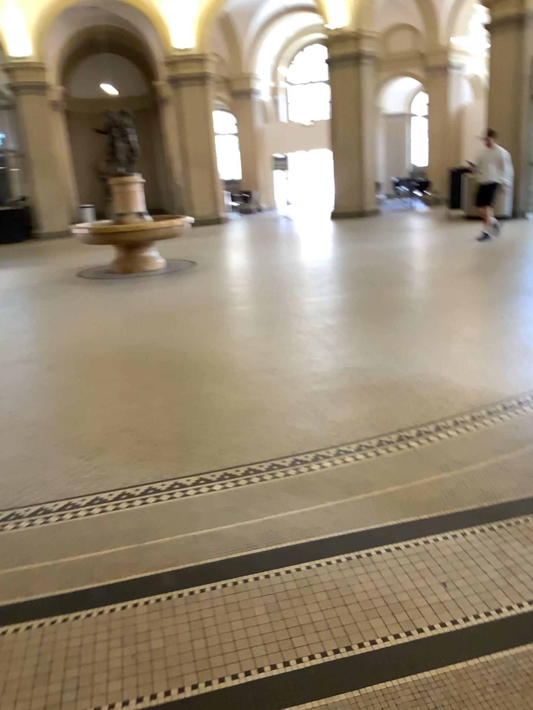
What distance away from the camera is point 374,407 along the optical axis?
3.64m

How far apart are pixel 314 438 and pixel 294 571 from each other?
44.8 inches

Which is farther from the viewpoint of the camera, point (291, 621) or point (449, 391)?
point (449, 391)

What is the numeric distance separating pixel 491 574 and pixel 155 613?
3.90 feet

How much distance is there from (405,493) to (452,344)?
7.41ft

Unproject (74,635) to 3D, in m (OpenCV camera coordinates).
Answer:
(-0.64, 0.94, 1.99)

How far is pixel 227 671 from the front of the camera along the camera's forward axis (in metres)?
1.78

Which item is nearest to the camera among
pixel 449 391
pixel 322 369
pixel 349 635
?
pixel 349 635

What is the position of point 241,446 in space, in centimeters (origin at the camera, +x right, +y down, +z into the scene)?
(-14, 52, 327)

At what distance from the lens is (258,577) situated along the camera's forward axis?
2205mm

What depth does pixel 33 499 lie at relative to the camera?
2.87 meters

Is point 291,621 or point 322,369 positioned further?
point 322,369

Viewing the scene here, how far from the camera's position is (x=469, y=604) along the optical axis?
197 cm

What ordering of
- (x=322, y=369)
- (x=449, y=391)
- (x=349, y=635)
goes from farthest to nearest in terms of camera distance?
(x=322, y=369)
(x=449, y=391)
(x=349, y=635)

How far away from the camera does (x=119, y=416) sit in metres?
3.81

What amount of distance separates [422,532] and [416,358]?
7.27 ft

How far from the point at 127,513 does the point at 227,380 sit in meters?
1.73

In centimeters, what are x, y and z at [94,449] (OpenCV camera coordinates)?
(-98, 55, 338)

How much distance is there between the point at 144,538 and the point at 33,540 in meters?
0.48

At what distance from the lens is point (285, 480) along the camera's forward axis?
288cm

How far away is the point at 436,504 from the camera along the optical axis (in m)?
2.57

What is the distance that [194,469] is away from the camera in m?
3.06
